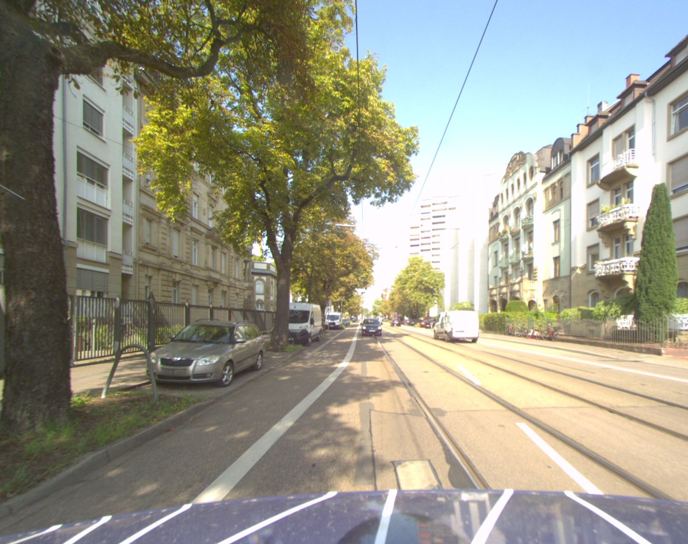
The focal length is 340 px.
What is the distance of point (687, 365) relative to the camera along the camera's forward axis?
33.4 ft

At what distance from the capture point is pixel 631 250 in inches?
912

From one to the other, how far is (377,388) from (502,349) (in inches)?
450

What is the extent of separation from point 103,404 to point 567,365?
12756 mm

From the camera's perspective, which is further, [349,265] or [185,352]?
[349,265]

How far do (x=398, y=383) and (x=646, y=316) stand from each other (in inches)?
511

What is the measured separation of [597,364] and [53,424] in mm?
14261

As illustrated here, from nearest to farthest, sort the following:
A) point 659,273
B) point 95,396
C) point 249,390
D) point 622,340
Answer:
point 95,396 < point 249,390 < point 659,273 < point 622,340

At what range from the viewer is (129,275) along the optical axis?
22.7 meters

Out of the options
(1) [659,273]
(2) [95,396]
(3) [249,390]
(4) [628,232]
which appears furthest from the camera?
(4) [628,232]

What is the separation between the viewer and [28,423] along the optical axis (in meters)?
4.25

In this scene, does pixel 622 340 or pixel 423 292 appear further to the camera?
pixel 423 292

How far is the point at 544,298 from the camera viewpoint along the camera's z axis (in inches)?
1247

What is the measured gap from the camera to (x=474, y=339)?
18510 millimetres

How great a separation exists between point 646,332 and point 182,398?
17.7m

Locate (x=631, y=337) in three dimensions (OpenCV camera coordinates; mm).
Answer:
(15677, 3415, 16247)

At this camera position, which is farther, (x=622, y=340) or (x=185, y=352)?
(x=622, y=340)

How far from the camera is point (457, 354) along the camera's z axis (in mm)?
14289

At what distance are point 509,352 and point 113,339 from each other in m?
15.6

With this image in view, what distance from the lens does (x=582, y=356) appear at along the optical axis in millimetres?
13616

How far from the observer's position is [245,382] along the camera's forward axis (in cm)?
933

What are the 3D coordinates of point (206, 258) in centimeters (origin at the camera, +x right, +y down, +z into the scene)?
(-1180, -100, 3295)

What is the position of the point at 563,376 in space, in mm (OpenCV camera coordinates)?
(6176, 2889, 8534)
